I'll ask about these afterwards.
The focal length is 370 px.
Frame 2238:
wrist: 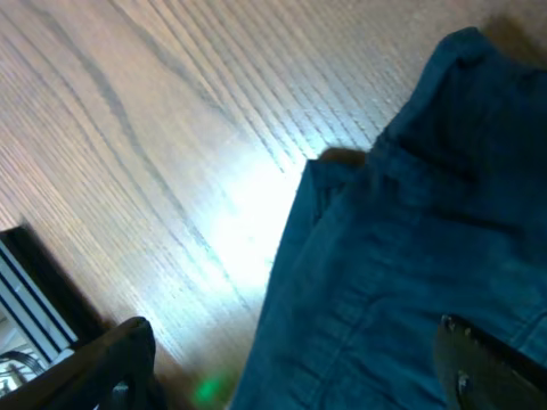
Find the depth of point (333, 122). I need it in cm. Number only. 18.3
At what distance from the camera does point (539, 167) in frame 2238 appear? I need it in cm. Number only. 13.6
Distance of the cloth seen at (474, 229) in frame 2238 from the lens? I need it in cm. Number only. 15.0
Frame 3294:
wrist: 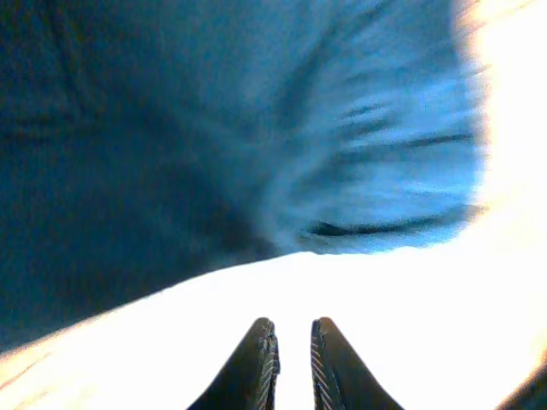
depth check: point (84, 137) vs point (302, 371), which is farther point (302, 371)
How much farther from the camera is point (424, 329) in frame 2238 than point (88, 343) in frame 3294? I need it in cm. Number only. 3.9
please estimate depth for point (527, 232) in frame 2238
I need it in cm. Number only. 14.2
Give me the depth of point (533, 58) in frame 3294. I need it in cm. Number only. 15.1
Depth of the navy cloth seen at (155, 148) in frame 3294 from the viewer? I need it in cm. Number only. 11.4
